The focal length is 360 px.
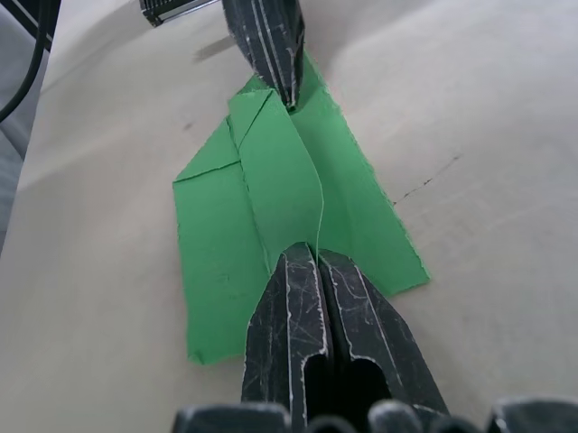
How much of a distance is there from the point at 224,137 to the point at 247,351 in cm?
10.0

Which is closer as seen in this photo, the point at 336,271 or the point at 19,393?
the point at 336,271

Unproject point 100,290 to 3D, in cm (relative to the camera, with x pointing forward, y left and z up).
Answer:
(12.3, 6.6, -2.6)

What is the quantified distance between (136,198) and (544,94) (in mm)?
145

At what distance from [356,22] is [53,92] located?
20.4 centimetres

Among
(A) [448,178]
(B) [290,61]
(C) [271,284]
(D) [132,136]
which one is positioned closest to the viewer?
(C) [271,284]

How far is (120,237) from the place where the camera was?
0.438 ft

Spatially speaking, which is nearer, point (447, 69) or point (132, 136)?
point (447, 69)

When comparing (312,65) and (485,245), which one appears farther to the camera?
(312,65)

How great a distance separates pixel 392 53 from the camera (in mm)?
132

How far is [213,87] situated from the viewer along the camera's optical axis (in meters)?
0.163

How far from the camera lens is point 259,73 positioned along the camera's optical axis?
0.135 metres

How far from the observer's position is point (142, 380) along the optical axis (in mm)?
100

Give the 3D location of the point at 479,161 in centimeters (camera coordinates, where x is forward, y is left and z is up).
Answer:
(10.1, -5.5, 1.6)

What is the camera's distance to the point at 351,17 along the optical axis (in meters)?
0.150

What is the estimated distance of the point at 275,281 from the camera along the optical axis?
0.245ft

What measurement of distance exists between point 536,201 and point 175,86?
0.161 meters

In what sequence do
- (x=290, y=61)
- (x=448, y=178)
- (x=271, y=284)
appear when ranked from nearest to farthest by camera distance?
(x=271, y=284) → (x=448, y=178) → (x=290, y=61)

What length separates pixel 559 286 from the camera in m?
0.077

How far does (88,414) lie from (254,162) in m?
0.092

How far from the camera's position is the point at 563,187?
8.8 cm

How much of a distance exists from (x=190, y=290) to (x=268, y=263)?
2.7cm

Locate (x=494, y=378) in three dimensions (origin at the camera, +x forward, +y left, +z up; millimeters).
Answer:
(74, -43, -34)
